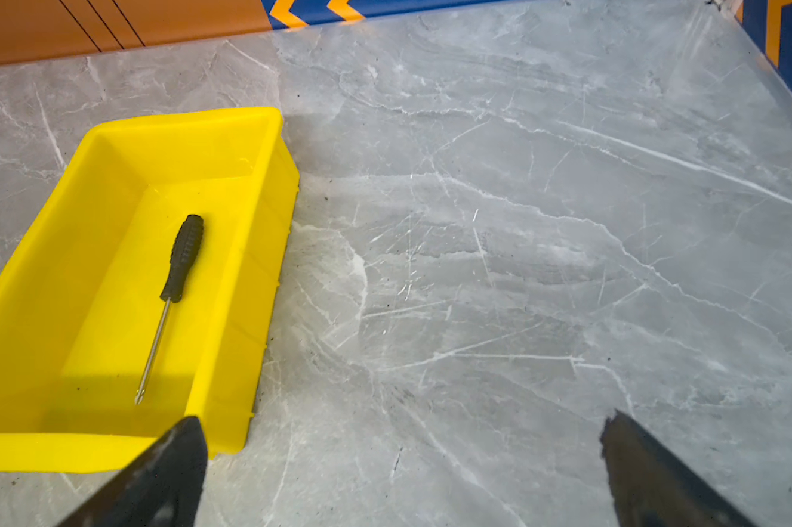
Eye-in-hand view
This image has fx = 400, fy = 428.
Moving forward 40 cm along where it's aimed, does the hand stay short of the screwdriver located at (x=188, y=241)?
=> Nope
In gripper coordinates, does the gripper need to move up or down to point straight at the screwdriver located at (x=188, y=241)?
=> Down
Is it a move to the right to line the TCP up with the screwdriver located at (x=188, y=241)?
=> Nope
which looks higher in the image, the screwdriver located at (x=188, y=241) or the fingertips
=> The screwdriver located at (x=188, y=241)
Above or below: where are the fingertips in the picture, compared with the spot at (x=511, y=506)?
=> Above
